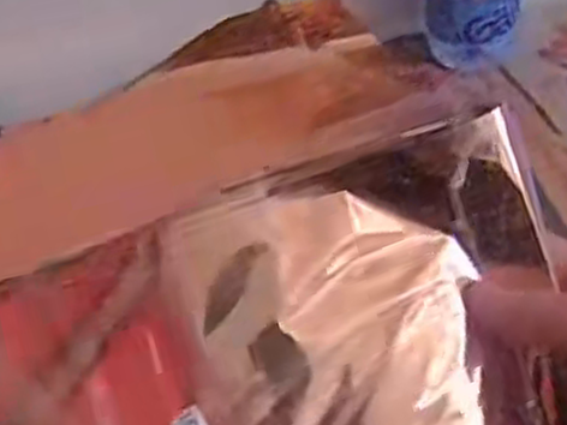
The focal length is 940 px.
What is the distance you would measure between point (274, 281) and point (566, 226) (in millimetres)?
253

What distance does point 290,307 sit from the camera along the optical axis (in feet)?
1.01

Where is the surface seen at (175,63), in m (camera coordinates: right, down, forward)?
(-0.071, -0.099, 0.626)

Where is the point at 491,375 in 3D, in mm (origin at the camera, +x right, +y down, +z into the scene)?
(70, 55, 312)

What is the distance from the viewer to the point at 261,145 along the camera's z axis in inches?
25.38

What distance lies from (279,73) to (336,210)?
1.146ft

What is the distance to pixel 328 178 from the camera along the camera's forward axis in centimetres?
30.8

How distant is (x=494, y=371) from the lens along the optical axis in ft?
1.03

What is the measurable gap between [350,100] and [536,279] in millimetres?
356

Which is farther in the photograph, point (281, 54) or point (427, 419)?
point (281, 54)

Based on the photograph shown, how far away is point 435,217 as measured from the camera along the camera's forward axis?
0.32m

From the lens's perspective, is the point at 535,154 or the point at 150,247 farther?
the point at 535,154

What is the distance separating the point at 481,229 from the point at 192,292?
0.10 meters

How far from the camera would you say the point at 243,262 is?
30.6 centimetres

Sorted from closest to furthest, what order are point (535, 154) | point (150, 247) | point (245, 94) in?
point (150, 247) < point (535, 154) < point (245, 94)

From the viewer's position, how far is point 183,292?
0.31 m

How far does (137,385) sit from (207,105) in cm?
34.1

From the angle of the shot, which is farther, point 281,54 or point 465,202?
point 281,54

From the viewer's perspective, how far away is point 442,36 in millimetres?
638

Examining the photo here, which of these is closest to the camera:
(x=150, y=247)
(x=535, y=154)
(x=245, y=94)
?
(x=150, y=247)

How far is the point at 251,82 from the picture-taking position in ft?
2.10

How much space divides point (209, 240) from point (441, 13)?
1.261ft

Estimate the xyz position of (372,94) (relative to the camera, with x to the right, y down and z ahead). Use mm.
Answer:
(63, -83, 652)
